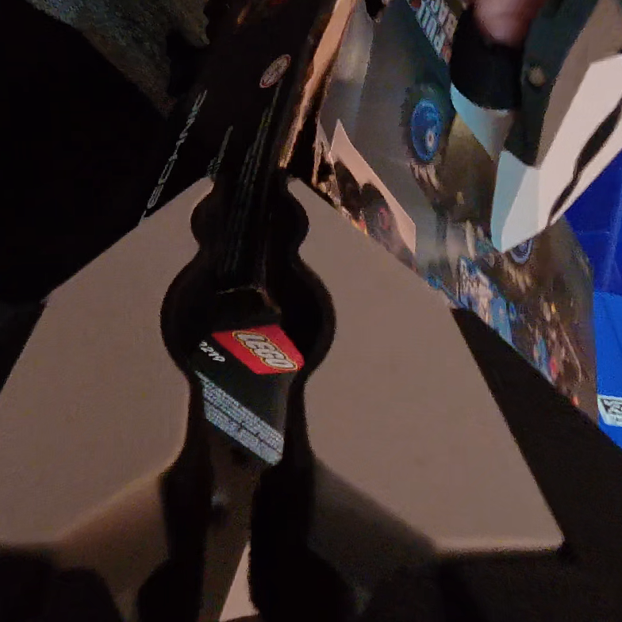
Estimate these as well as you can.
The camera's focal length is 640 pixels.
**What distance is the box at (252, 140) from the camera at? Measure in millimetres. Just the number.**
148

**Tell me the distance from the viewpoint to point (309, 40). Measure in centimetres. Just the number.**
15.3

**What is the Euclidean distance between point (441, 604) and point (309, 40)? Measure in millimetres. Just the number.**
130

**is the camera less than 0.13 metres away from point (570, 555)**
yes

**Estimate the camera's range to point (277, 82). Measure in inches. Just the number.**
6.0

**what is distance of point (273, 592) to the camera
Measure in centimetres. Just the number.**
22.8

